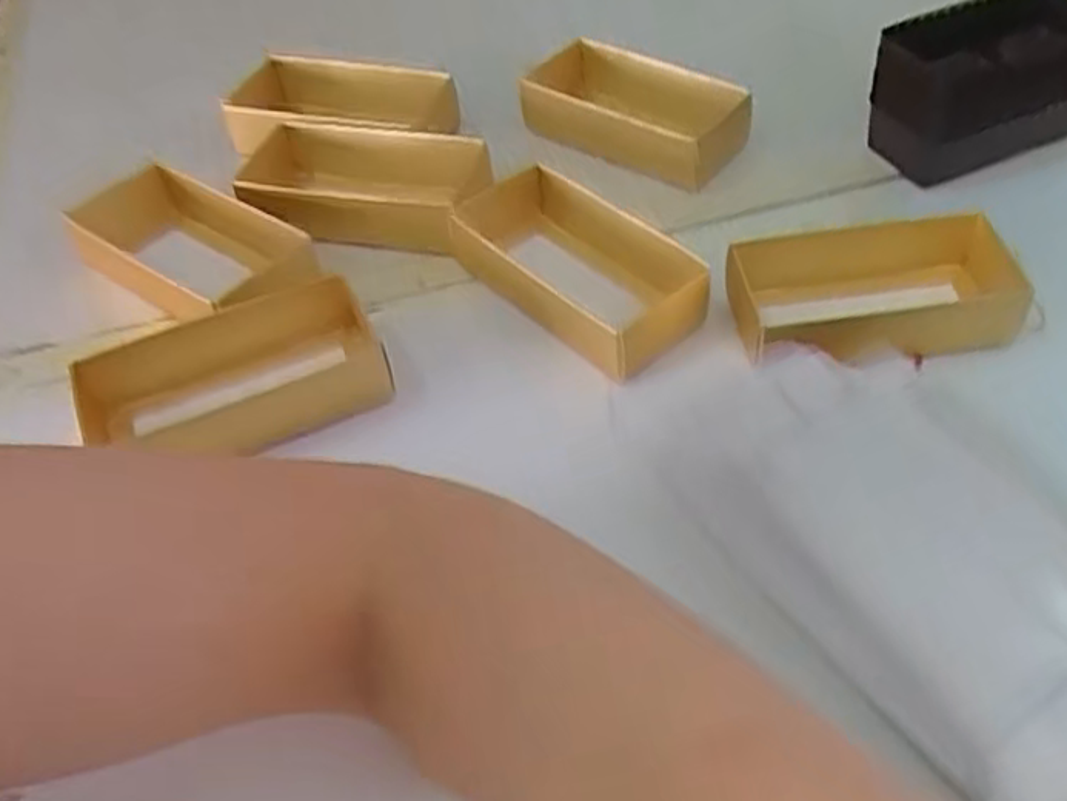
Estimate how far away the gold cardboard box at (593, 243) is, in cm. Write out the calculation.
Opposite edges: (483, 189), (683, 340)
Real span ≈ 11.3 cm
Apparent span = √((683 − 483)² + (340 − 189)²) = 251 px
Focal length ≈ 960 px
Distance = focal length × real span ÷ apparent span = 960 × 11.3 ÷ 251 = 43.2 cm
